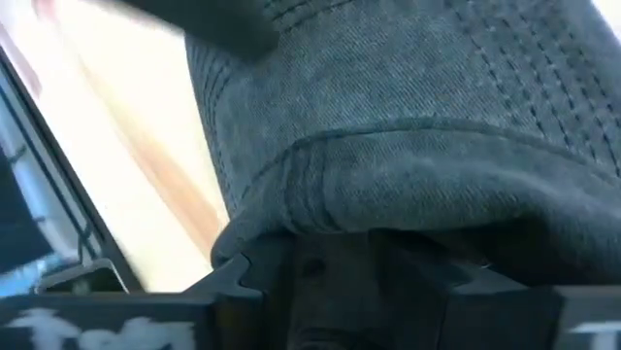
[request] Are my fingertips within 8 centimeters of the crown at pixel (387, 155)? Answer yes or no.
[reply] yes
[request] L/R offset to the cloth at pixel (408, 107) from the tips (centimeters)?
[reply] 1.5 centimeters right
